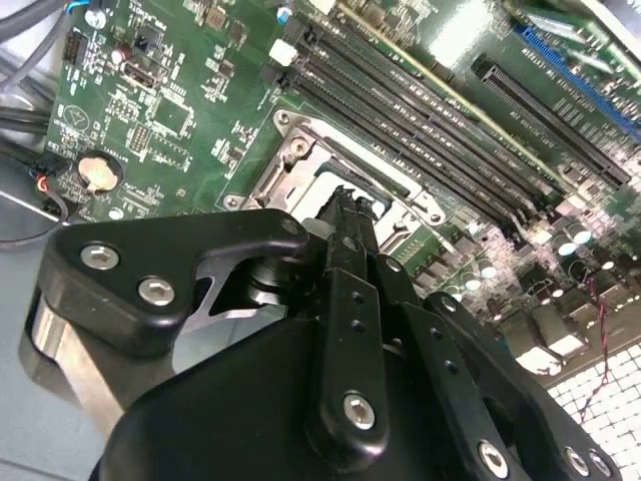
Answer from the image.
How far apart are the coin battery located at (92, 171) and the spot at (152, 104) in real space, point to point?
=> About 5.1 cm.
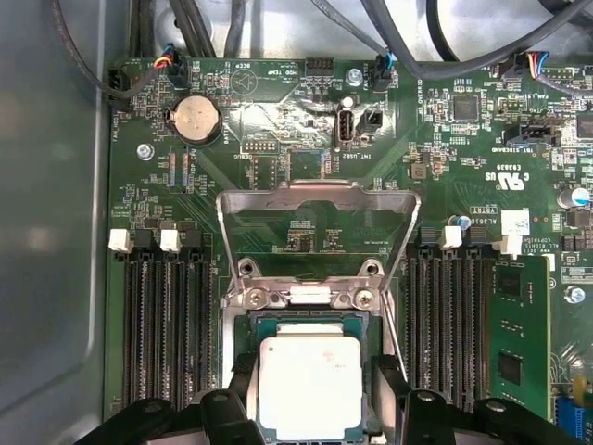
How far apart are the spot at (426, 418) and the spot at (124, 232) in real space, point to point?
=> About 12.4 cm.
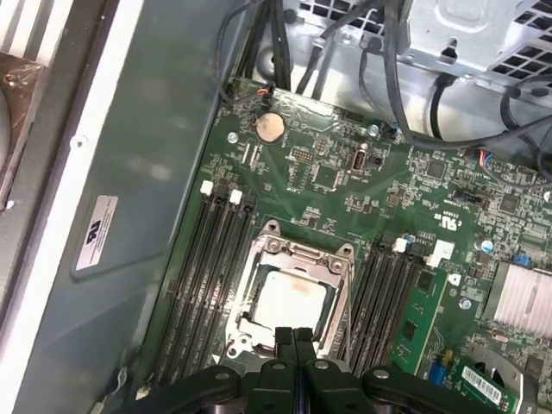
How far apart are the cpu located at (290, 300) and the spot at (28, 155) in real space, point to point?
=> About 17.9 cm.
